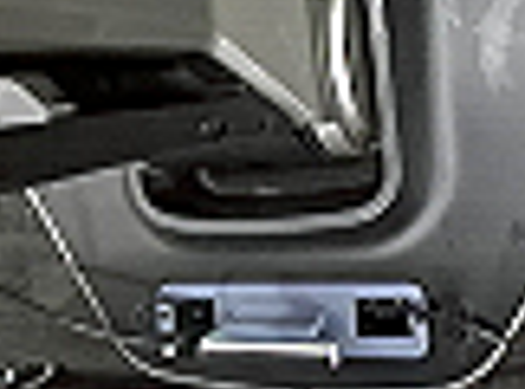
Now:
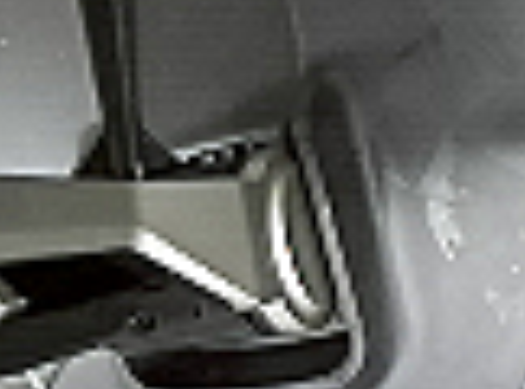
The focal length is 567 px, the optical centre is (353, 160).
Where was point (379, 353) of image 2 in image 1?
[412, 189]
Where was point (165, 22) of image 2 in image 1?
out of view
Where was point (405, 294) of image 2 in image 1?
[445, 137]
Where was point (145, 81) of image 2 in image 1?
out of view
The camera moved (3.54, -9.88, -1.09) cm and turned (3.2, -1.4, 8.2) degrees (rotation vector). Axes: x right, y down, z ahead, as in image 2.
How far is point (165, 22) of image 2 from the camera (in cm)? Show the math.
Same point in image 1: out of view, so can't triangulate
Estimated depth ≈ 49.5 cm
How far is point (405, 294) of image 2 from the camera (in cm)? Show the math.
Same point in image 1: (445, 137)
Lens distortion: small
Without the rotation = (445, 137) rotated by (-3.2, 1.4, -8.2) degrees = (457, 155)
Parallax in y = 155 - 294 = -139 px
Pixels from centre = 155 - 160 = -5 px
Depth = (focal length × move down - pixels from centre × move ahead) / parallax = (567 × (-9.88) - (-5) × (-1.09)) / (-139) = (-5601.96 - 5.45) / (-139) = -5607.41 / (-139) = 40.3 cm
